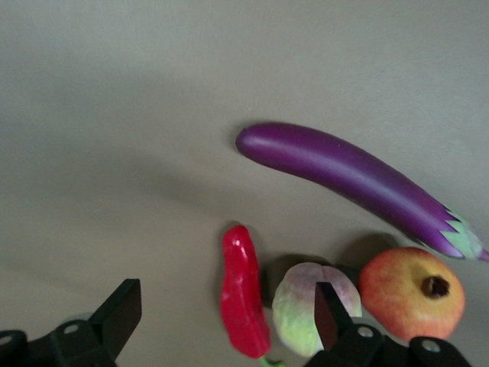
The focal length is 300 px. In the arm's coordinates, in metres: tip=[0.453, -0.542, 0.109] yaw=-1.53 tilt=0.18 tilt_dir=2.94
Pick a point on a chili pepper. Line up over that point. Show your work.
Chili pepper: at (242, 292)
Going straight down, the gripper lands at: (239, 227)
Gap right in the image ≈ 0.002 m
Gap up in the image ≈ -0.054 m
Image right, in the arm's axes = (cos(yaw), sin(yaw)) = (cos(-1.53), sin(-1.53)) = (0.041, -0.999)
Image up, in the arm's axes = (-sin(yaw), cos(yaw)) = (0.999, 0.041)
Move = gap right × image right + gap up × image up = 0.002 × (0.041, -0.999) + (-0.054) × (0.999, 0.041) = (-0.054, -0.004) m
Target = tip + move = (0.453, -0.542) + (-0.054, -0.004) = (0.399, -0.546) m
Length of the move = √((-0.054)² + (-0.004)²) = 0.054 m
Already lined up (within 0.02 m)? 0.054 ≥ 0.02, so no
